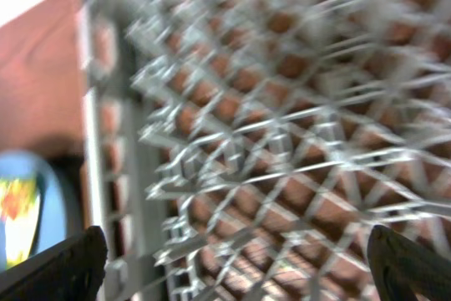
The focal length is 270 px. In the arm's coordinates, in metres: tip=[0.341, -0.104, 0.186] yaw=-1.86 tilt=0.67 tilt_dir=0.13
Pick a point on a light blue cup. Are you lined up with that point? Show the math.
Light blue cup: pixel (13, 164)
Spot straight below the gripper: (290, 216)
Error right in the image ≈ -0.362 m
Error up in the image ≈ 0.059 m
Image right, in the arm's axes = (cos(yaw), sin(yaw)) = (cos(-1.86), sin(-1.86)) = (-0.285, -0.958)
Image up, in the arm's axes = (-sin(yaw), cos(yaw)) = (0.958, -0.285)
Move = error right × image right + error up × image up = -0.362 × (-0.285, -0.958) + 0.059 × (0.958, -0.285) = (0.160, 0.330) m
Goal = tip + move = (0.341, -0.104) + (0.160, 0.330) = (0.501, 0.226) m
Length of the move = √(0.160² + 0.330²) = 0.367 m
Lined up (within 0.02 m)? 0.367 ≥ 0.02, so no
